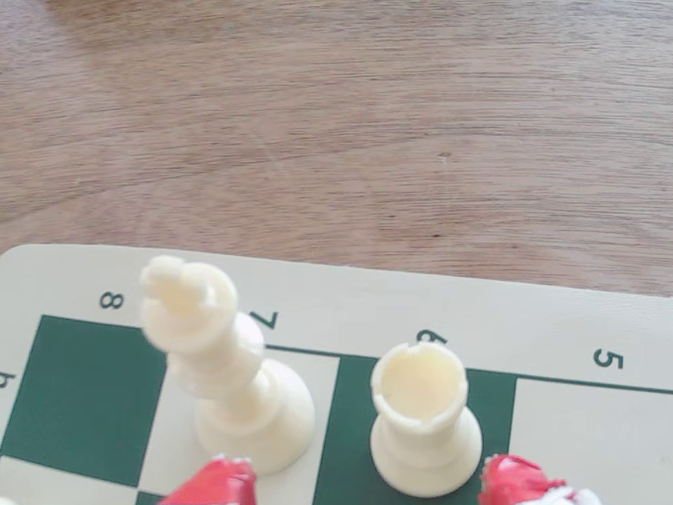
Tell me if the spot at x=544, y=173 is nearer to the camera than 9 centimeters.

No

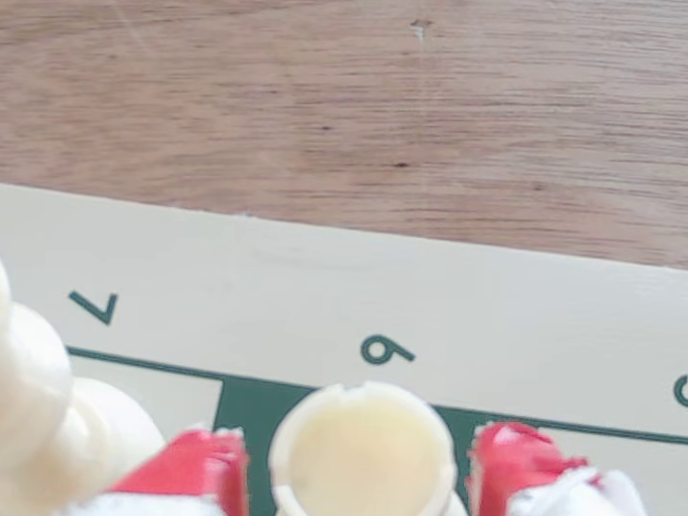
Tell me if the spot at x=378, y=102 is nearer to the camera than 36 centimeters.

Yes

